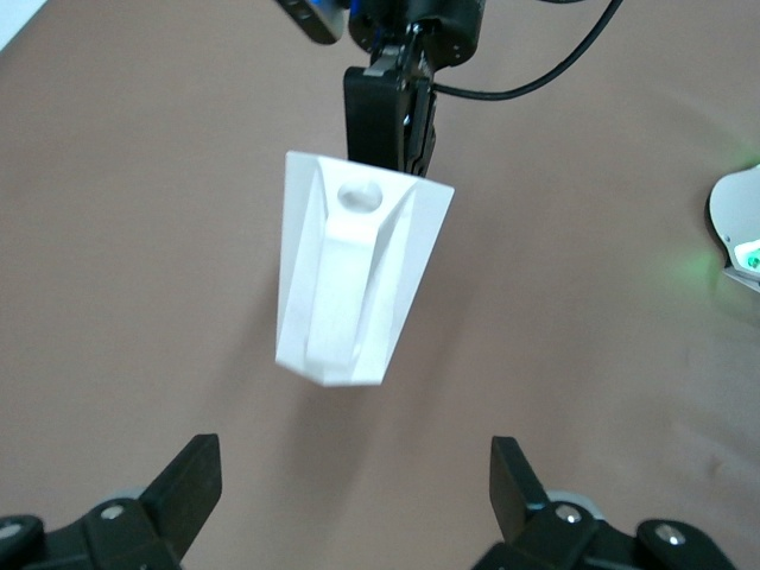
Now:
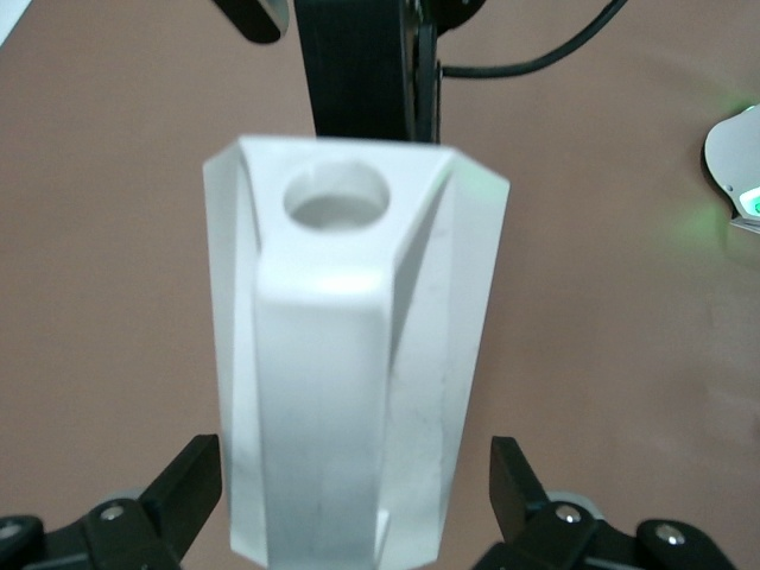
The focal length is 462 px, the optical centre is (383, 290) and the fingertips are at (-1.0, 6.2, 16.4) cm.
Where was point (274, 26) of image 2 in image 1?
[331, 36]
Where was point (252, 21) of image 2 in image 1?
[316, 30]
